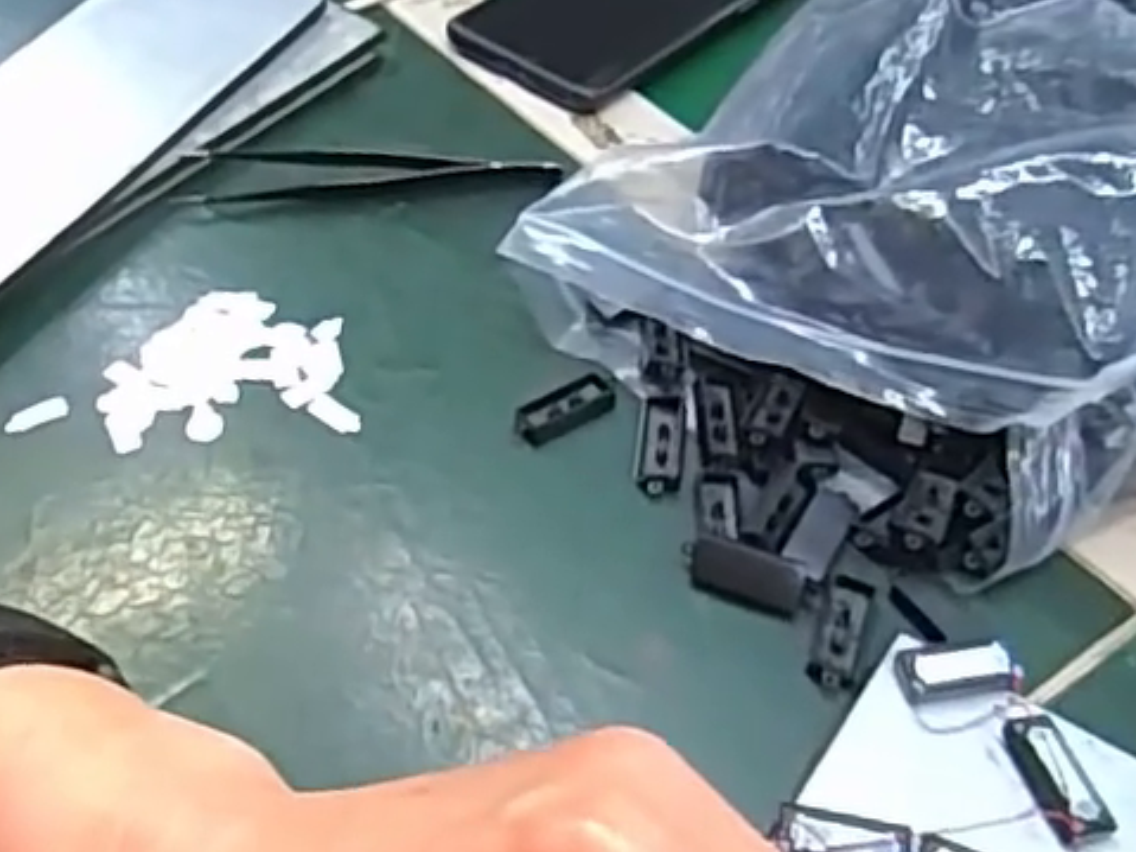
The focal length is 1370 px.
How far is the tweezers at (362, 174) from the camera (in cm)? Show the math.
Edge pixels: (214, 169), (563, 169)
Actual size across the line of sight ≈ 12.0 cm
Size in pixels = 563 − 214 = 349 px
Distance = focal length × actual size ÷ size in pixels = 1370 × 12.0 ÷ 349 = 47.1 cm
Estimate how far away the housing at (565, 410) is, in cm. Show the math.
Edge pixels: (514, 434), (615, 383)
Actual size across the line of sight ≈ 3.2 cm
Size in pixels = √((615 − 514)² + (434 − 383)²) = 113 px
Distance = focal length × actual size ÷ size in pixels = 1370 × 3.2 ÷ 113 = 38.8 cm
